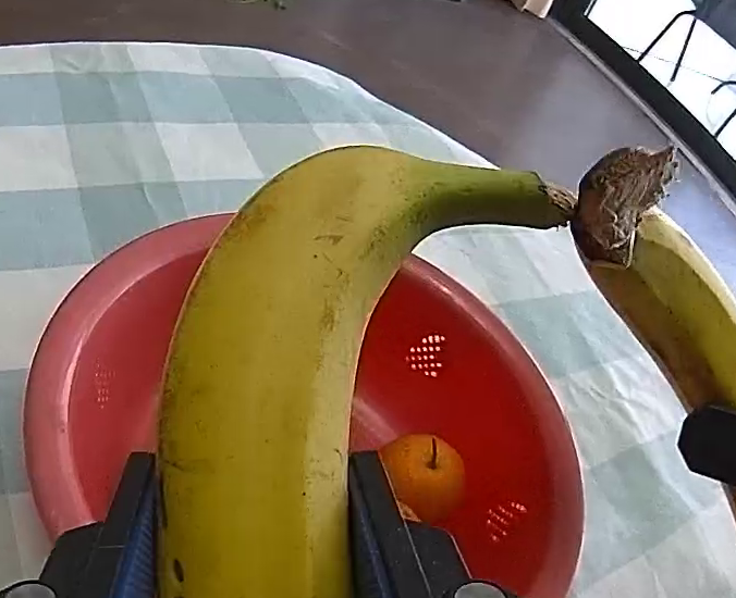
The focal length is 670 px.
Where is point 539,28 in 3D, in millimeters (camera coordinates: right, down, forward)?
(694, -1033, 2408)

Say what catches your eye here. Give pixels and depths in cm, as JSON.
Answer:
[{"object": "red colander bowl", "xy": [99, 388], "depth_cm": 21.6}]

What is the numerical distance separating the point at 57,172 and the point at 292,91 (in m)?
0.192

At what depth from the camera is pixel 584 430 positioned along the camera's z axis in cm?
35.0

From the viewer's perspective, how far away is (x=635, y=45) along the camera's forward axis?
2.551 metres

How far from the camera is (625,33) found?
256.8 centimetres

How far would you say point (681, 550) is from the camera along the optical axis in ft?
1.047

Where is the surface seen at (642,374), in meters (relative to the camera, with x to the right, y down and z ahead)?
(0.178, 0.047, 0.406)

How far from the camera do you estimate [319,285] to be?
0.369 ft

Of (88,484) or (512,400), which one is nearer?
(88,484)

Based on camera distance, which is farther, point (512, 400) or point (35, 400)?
point (512, 400)

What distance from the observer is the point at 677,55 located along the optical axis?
2432mm

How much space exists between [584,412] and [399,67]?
1.473 m

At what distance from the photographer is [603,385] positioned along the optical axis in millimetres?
381

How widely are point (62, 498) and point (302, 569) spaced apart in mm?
104

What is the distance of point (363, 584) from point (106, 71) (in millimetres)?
394

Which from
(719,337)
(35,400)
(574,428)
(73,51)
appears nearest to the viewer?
(719,337)

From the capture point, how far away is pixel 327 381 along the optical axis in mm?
109
